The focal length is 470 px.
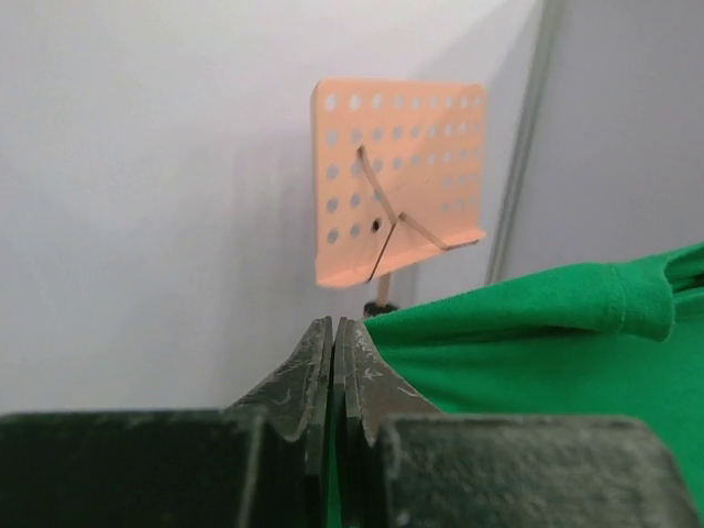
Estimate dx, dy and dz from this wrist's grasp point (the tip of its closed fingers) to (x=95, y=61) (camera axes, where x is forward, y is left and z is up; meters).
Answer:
(0.484, 0.344, 0.295)

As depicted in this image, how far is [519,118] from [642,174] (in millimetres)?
297

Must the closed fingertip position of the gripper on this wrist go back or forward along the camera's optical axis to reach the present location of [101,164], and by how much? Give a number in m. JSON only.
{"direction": "forward", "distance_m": 0.533}

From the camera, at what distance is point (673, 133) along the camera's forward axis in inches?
32.82

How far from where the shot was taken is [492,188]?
3.667ft

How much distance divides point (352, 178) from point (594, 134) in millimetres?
608

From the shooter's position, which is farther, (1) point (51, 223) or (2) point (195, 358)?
(2) point (195, 358)

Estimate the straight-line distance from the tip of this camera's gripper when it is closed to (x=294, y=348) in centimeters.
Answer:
87.2

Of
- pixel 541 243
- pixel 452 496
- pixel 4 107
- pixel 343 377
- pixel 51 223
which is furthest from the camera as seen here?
pixel 541 243

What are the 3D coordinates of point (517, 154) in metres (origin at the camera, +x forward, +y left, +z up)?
(1.108, -0.386, 0.255)

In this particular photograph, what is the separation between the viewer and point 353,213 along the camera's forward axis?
65.2 cm

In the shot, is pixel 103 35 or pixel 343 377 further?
pixel 103 35

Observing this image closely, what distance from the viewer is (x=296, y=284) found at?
0.938 meters

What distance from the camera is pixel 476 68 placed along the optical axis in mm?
964

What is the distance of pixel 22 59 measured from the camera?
593 mm

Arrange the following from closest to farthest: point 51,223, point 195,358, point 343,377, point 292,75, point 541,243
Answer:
point 343,377
point 51,223
point 292,75
point 195,358
point 541,243

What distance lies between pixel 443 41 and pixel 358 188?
44.4cm

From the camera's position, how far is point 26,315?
2.316 feet

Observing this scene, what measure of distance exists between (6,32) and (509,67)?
2.898 ft

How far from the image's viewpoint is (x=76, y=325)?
29.49 inches

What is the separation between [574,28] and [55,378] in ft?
3.862

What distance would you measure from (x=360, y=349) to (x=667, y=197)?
953mm

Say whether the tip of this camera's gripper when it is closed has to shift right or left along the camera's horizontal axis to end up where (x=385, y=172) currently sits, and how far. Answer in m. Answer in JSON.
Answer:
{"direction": "right", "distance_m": 0.051}

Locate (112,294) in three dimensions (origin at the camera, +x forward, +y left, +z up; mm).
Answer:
(760, 389, -49)

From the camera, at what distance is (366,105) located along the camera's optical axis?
626 millimetres

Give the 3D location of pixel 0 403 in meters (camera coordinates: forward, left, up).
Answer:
(0.736, 0.559, -0.221)
